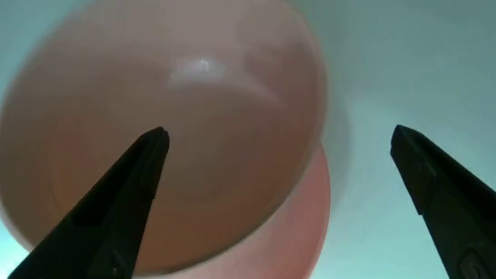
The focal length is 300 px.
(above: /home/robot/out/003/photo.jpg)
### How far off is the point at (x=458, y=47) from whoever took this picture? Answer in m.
I'd estimate 0.180 meters.

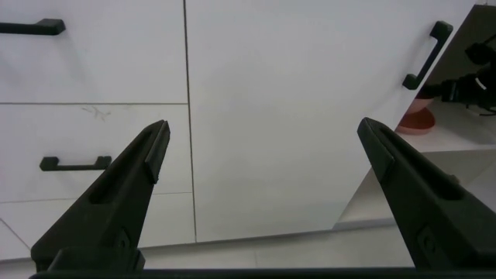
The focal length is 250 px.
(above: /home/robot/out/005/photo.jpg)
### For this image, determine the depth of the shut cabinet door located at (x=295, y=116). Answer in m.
Its depth is about 0.430 meters.

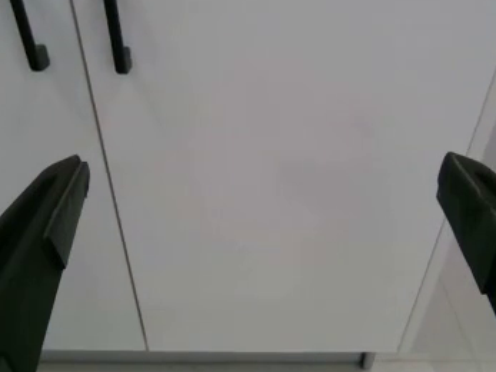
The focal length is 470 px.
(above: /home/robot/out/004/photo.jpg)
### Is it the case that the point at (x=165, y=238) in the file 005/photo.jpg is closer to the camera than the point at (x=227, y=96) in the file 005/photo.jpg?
No.

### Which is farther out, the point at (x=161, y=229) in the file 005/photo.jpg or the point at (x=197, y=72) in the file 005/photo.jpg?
My answer is the point at (x=161, y=229) in the file 005/photo.jpg.

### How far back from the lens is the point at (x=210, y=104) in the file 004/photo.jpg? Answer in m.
0.463 meters, roughly.

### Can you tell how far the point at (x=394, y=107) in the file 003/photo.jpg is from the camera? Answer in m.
0.179 meters or so.

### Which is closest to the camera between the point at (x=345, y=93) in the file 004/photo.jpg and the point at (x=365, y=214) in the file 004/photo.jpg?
The point at (x=345, y=93) in the file 004/photo.jpg is closest.

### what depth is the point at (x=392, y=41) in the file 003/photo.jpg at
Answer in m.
It's 0.185 meters away.

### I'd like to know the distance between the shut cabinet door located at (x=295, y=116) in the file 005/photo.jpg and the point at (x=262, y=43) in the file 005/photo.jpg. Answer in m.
0.141 meters

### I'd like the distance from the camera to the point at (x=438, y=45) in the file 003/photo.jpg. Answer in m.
It's about 0.182 meters away.

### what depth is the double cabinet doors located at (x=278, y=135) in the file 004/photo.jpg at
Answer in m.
It's 0.488 meters away.

